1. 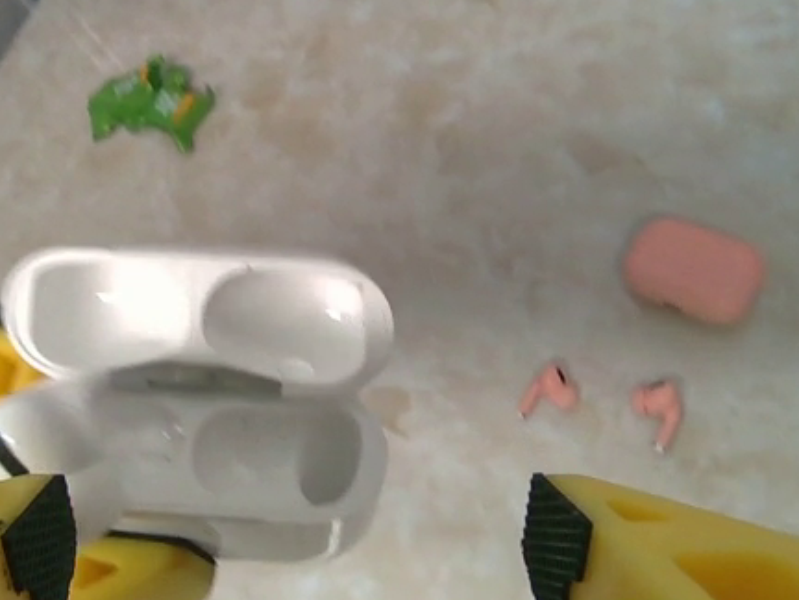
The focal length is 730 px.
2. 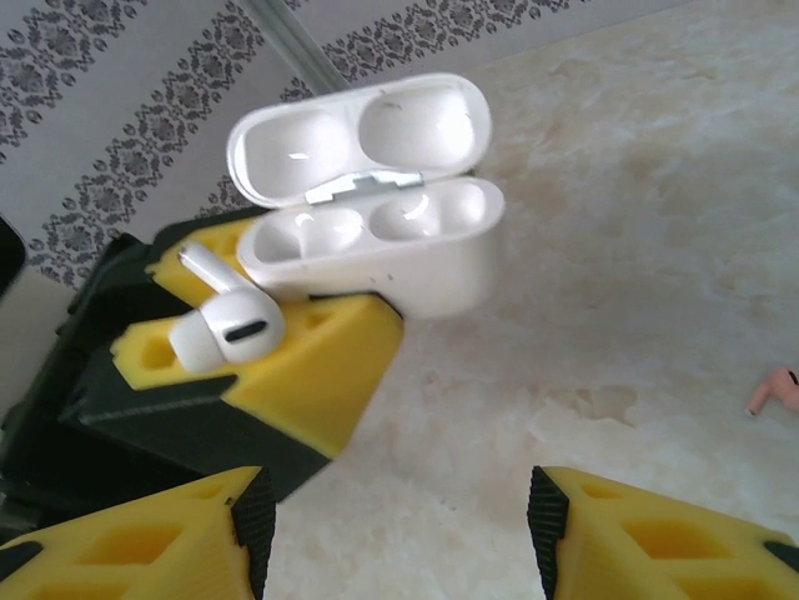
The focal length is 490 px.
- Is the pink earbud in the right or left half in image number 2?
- right
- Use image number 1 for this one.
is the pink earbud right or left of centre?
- right
